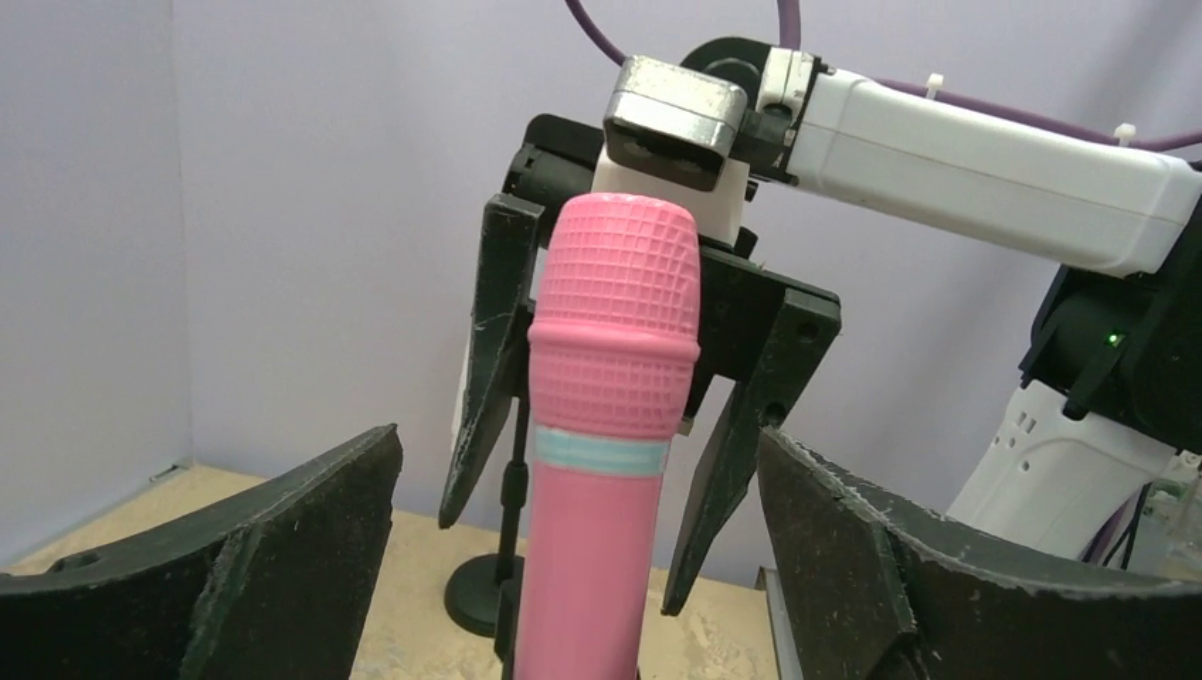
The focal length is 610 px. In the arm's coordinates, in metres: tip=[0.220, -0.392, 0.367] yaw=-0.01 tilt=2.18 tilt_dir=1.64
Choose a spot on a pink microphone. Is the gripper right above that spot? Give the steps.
Pink microphone: pixel (610, 411)
Going straight down, the gripper lands at: (577, 445)
Gap right in the picture ≈ 0.007 m
Gap up in the picture ≈ -0.001 m
Picture right, in the arm's axes = (cos(yaw), sin(yaw)) = (cos(-0.01), sin(-0.01)) = (1.000, -0.010)
Picture up, in the arm's axes = (-sin(yaw), cos(yaw)) = (0.010, 1.000)
Move = gap right · picture right + gap up · picture up = 0.007 · (1.000, -0.010) + (-0.001) · (0.010, 1.000) = (0.007, -0.001) m
Target = tip + move = (0.220, -0.392) + (0.007, -0.001) = (0.227, -0.393) m
Distance to move = √(0.007² + (-0.001)²) = 0.007 m
Lined up (within 0.02 m)? 0.007 < 0.02, so yes
